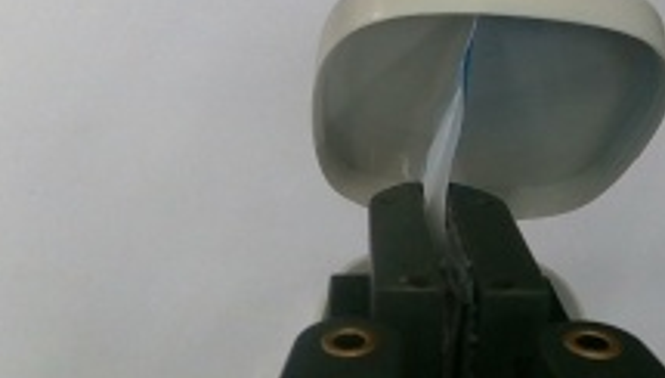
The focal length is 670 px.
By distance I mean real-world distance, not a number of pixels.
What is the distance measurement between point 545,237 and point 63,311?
0.21 meters

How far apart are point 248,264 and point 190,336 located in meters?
0.04

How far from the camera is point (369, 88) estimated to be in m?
0.15

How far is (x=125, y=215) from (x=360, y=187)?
15.8 centimetres

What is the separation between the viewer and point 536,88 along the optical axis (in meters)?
0.14

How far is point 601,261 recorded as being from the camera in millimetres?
289

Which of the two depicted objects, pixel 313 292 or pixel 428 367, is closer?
pixel 428 367

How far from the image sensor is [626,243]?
0.29 m

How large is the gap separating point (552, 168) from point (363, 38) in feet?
0.22

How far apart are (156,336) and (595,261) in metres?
0.19

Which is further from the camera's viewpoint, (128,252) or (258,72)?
(258,72)

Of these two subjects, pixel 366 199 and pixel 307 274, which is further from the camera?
pixel 307 274

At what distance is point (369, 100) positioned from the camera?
149 mm

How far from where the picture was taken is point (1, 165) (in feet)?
1.03

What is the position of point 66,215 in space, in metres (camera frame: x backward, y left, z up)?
(-0.301, 0.115, -0.012)

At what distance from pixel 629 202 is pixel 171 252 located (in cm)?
20.9

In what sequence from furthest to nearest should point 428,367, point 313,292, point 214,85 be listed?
1. point 214,85
2. point 313,292
3. point 428,367

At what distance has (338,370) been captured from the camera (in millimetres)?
73

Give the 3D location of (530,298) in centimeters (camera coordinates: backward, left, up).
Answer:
(-8.4, -2.6, -1.4)

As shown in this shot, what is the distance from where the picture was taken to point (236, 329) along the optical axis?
0.905 feet

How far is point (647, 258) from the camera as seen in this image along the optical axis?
29.0 centimetres

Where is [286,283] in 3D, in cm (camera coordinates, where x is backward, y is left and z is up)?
(-28.5, 1.9, -4.1)

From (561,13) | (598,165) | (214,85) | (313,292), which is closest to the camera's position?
(561,13)
